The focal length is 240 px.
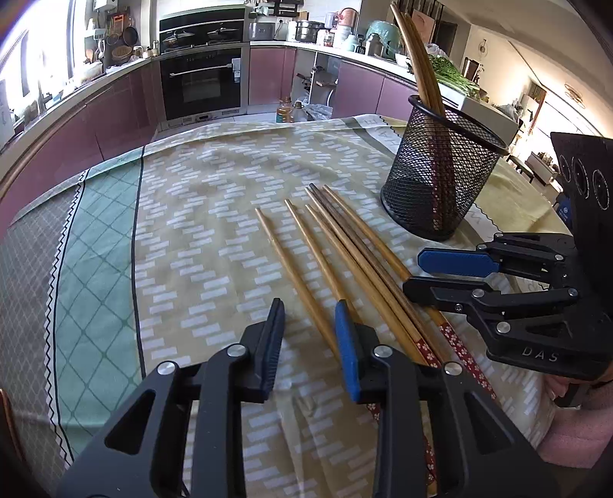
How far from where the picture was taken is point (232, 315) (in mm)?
119

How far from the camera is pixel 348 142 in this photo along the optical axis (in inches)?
10.16

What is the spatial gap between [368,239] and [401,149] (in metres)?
0.078

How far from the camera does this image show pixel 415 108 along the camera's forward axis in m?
0.129

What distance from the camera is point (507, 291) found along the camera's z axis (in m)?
0.146

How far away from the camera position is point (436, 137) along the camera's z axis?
12.4 centimetres

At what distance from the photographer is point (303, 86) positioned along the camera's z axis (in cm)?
158.0

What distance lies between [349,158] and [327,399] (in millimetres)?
223

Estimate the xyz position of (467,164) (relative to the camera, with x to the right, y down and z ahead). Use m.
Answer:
(0.105, -0.055, 0.122)

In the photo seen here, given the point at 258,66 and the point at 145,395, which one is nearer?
the point at 145,395

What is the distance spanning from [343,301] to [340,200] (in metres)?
0.094

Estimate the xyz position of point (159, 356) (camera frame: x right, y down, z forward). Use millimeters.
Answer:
(-78, 58, 97)

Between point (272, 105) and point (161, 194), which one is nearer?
point (161, 194)

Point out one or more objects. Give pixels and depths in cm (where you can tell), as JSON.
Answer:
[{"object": "black mesh holder", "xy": [441, 172]}, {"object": "oven", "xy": [203, 76], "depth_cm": 153.2}, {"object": "patterned cloth", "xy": [192, 229], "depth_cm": 15.2}]

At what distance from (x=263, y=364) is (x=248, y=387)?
1.1cm

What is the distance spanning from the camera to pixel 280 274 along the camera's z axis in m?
0.140

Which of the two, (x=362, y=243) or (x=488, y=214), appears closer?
(x=362, y=243)

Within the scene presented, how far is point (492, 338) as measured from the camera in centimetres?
7.3
